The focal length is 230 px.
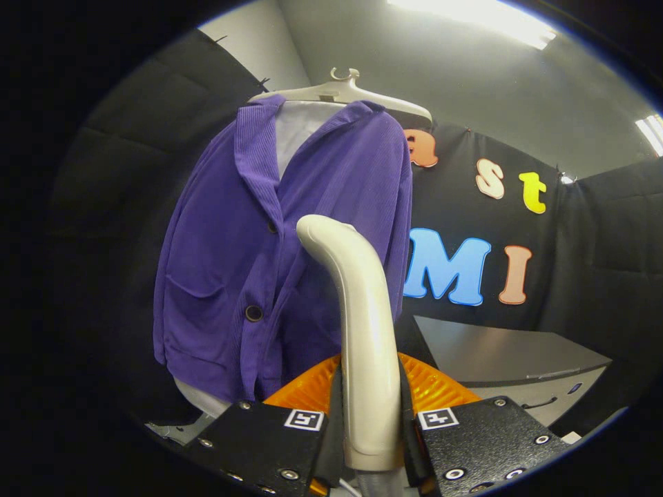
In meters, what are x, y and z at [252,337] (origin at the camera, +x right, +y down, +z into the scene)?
(-0.091, 0.109, 0.223)

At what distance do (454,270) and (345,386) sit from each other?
0.80 m

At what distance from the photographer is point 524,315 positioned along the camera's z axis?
68.3cm

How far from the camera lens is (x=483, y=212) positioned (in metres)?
0.78

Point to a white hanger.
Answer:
(346, 91)

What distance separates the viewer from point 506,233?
0.76 meters

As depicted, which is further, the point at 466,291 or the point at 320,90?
the point at 466,291

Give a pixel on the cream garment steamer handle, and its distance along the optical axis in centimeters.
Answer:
(363, 331), 11.2 centimeters

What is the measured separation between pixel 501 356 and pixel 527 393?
11.3 centimetres

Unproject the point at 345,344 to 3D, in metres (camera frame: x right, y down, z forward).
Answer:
(0.006, 0.060, 0.113)

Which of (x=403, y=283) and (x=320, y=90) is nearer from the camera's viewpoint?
(x=403, y=283)

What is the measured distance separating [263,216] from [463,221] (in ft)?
2.65

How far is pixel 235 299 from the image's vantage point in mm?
253

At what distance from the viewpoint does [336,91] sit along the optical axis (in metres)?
0.33

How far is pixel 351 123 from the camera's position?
0.909 feet

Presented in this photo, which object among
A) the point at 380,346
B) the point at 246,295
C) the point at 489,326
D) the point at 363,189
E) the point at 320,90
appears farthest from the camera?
the point at 489,326

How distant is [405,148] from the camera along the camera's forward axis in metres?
0.30

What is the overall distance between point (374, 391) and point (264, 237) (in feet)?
0.69

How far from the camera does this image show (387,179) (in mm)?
274
